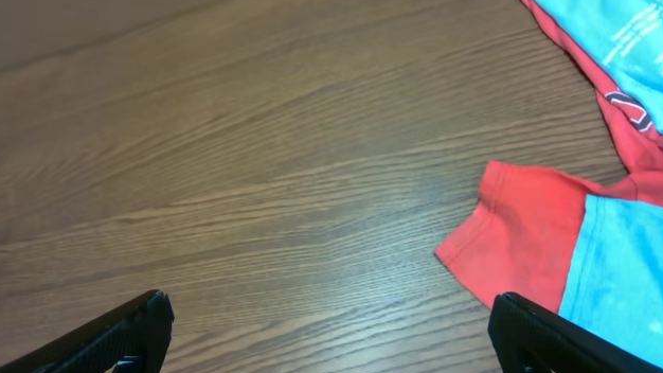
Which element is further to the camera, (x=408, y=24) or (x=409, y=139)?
(x=408, y=24)

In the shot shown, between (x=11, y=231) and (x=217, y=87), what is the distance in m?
0.36

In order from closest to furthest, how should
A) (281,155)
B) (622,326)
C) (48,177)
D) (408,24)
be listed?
(622,326)
(281,155)
(408,24)
(48,177)

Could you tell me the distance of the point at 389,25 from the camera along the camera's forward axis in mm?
475

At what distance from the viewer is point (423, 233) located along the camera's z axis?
0.35 metres

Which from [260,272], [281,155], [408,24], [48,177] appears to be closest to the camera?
[260,272]

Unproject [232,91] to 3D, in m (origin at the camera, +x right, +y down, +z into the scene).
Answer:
(-0.144, -0.138, 0.496)

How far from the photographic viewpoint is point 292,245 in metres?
0.38

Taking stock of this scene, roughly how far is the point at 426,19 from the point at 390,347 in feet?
1.34

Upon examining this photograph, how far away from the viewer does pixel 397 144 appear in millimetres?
397

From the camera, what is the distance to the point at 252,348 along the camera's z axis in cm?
34.4

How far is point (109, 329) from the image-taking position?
0.07 meters

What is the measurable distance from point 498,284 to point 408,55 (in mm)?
297

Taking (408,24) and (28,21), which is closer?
(408,24)

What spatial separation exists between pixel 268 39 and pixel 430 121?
0.940ft

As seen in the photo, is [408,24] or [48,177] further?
[48,177]

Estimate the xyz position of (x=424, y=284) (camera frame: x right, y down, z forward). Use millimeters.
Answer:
(89, 94, 330)

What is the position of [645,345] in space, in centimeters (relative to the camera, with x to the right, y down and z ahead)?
(24.1, 12.2, 26.4)

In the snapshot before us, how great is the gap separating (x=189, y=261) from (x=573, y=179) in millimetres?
416

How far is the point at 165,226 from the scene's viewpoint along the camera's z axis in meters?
0.43

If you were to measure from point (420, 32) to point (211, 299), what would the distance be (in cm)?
42.2

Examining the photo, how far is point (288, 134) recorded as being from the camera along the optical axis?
1.448 ft

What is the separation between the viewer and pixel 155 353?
8.7 cm
